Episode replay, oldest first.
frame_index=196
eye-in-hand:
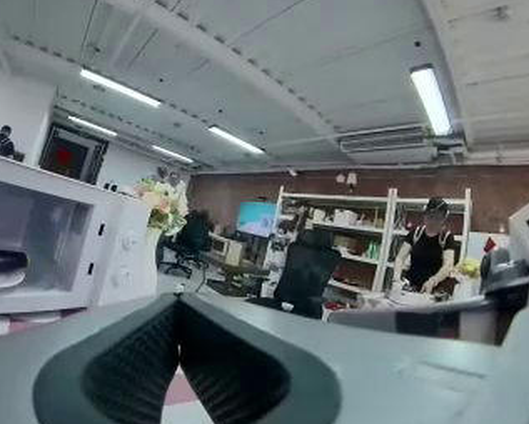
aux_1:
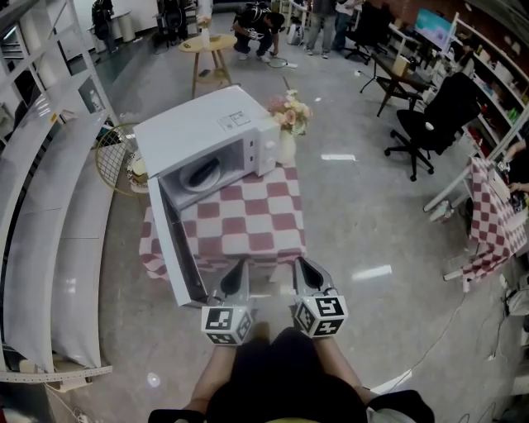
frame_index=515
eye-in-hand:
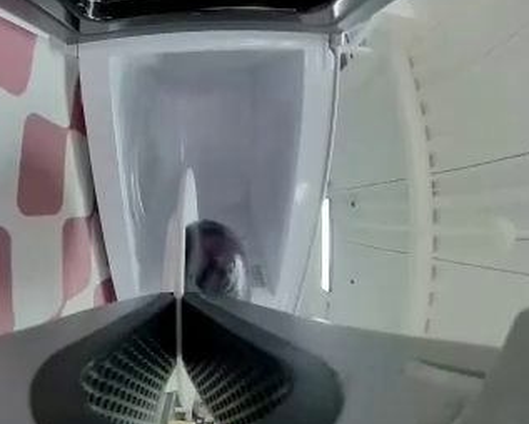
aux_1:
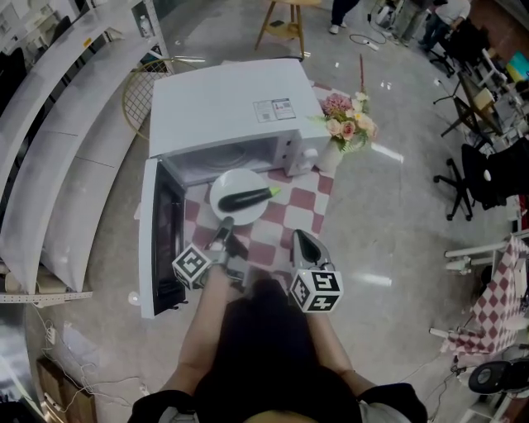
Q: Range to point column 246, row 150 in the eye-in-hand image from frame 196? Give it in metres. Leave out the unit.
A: 4.88
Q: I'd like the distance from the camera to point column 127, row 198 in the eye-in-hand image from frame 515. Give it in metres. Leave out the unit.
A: 0.24
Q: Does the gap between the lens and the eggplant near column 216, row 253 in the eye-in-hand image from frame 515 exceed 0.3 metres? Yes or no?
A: no
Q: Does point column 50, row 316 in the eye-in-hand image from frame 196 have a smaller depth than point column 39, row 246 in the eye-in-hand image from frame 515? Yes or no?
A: no
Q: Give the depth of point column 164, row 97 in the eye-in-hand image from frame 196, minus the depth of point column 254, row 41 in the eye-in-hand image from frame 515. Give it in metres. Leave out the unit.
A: 3.53
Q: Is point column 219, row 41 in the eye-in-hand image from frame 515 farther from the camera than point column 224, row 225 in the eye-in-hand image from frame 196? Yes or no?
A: no
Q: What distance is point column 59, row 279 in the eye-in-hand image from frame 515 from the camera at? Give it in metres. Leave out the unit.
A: 0.18
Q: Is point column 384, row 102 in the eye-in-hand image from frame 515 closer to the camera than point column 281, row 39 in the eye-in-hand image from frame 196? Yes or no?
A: no
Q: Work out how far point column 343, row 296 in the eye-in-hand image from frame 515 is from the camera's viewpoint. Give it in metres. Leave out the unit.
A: 3.81
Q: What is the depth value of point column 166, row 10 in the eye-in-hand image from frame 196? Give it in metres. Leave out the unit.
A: 1.80
